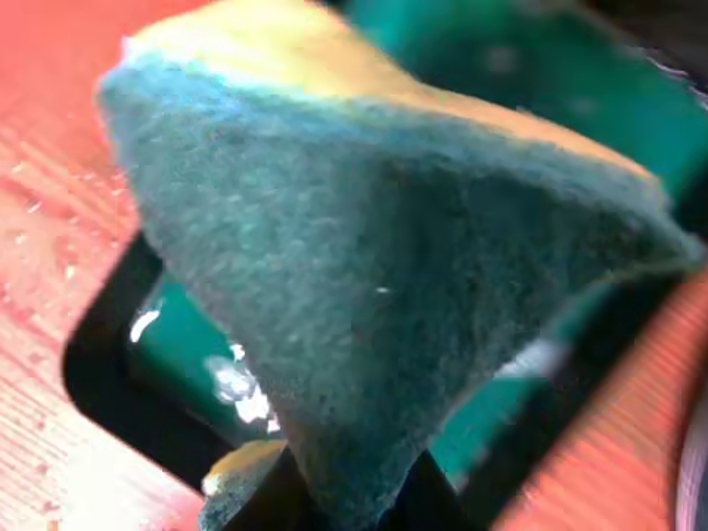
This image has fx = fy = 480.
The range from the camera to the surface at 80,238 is 22.9 cm.
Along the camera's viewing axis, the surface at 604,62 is 20.9 cm out.
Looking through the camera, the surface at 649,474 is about 22.7 cm away.
